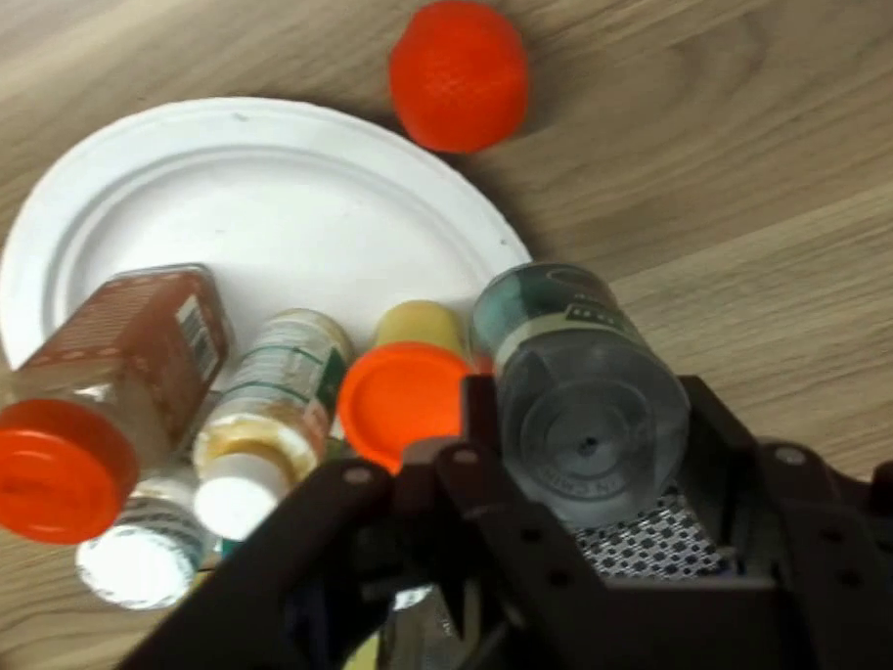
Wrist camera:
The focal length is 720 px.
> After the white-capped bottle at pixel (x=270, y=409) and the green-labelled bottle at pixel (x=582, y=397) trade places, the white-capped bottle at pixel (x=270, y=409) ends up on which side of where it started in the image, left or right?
right
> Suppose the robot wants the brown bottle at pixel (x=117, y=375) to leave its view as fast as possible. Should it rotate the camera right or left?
right
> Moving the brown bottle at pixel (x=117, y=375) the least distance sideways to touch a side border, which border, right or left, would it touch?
left
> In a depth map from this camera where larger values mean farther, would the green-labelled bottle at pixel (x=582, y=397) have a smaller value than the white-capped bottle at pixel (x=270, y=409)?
yes
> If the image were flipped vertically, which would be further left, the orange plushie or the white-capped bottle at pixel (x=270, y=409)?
the white-capped bottle
